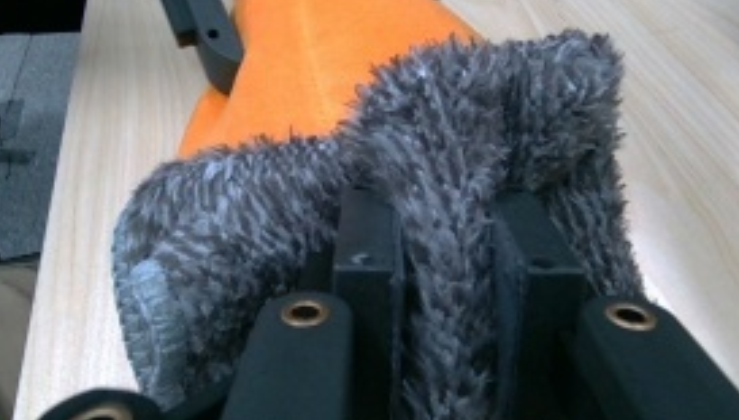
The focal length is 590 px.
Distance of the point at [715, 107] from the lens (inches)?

Around 11.0 inches.

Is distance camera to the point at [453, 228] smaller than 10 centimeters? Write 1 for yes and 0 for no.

1

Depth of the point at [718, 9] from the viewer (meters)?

Around 0.333 meters.

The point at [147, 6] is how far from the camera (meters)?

Around 0.372 meters.

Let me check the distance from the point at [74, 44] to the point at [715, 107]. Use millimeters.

Around 1629 millimeters.

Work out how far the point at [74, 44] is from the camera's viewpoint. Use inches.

Around 60.7 inches.

